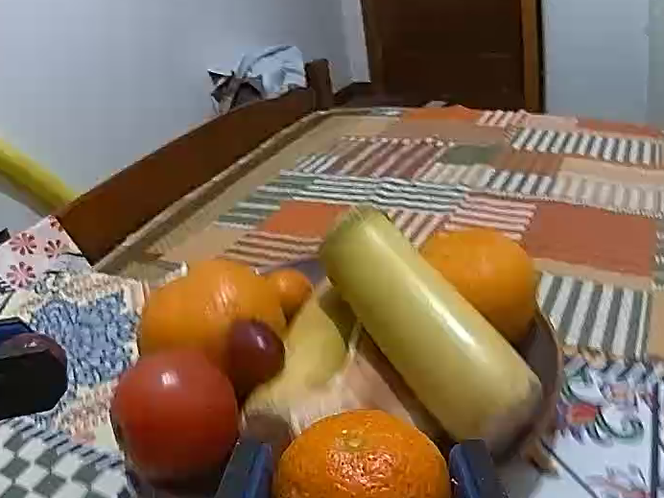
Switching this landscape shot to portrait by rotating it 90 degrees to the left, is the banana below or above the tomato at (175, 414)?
above
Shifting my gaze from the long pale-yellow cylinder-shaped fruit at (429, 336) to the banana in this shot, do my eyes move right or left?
left
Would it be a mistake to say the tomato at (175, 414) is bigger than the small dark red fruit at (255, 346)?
no
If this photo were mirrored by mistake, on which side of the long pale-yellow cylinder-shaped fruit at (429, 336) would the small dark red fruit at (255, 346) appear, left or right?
right
